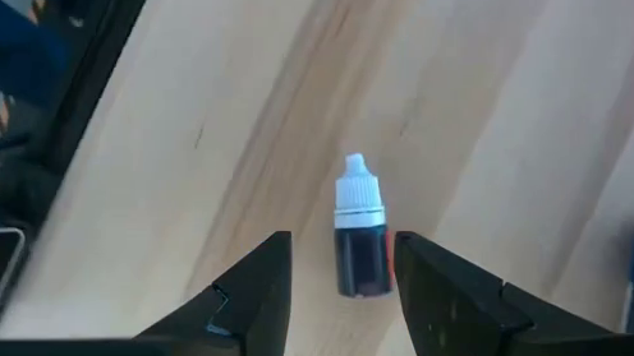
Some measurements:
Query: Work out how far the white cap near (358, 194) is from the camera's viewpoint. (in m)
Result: about 0.129 m
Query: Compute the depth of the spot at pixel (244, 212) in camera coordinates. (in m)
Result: about 0.151 m
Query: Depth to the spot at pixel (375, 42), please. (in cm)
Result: about 14.8 cm
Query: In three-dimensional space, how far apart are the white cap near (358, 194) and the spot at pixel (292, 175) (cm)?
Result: about 3.0 cm
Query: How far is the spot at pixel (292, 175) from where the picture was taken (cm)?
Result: about 15.0 cm
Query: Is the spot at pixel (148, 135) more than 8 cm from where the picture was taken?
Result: yep
